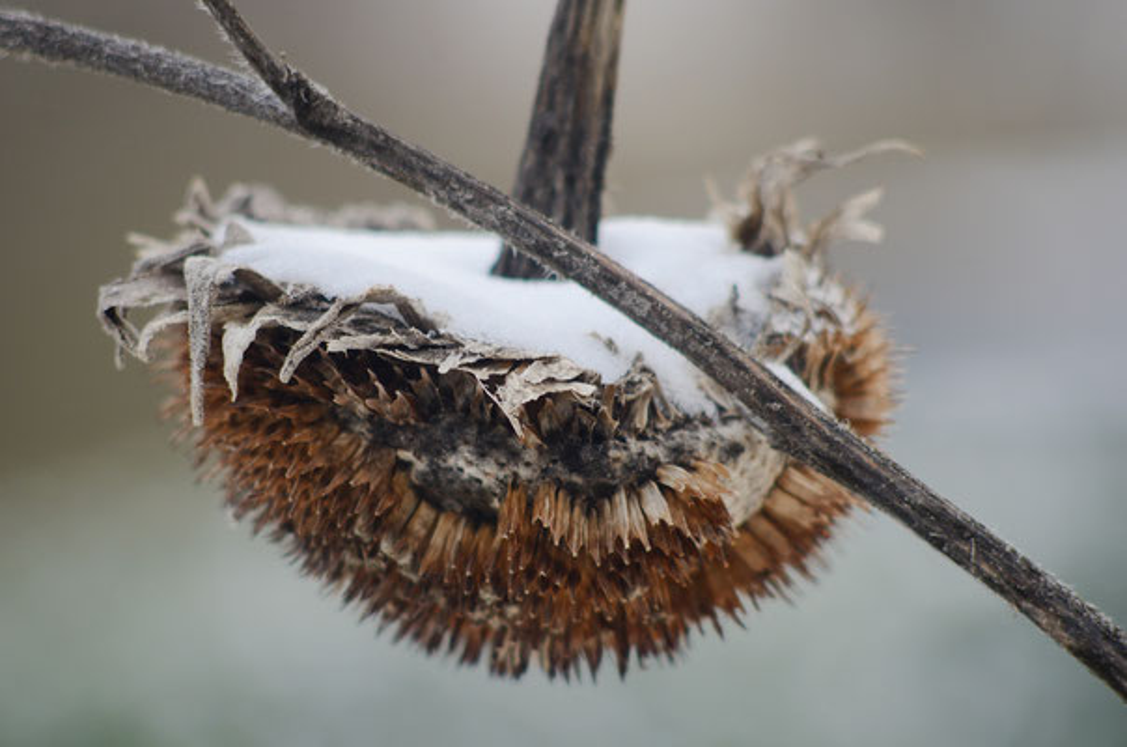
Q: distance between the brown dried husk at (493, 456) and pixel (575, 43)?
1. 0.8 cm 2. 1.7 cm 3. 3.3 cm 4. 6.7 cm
4. 6.7 cm
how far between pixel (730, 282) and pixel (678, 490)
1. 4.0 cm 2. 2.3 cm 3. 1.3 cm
1. 4.0 cm
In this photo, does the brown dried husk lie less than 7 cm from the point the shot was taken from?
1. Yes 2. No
2. No
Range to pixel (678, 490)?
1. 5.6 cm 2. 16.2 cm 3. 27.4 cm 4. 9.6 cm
2. 16.2 cm
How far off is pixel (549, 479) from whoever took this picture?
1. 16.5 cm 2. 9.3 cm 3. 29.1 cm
1. 16.5 cm
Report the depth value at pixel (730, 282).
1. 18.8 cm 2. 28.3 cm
1. 18.8 cm
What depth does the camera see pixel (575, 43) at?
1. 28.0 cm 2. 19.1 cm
2. 19.1 cm
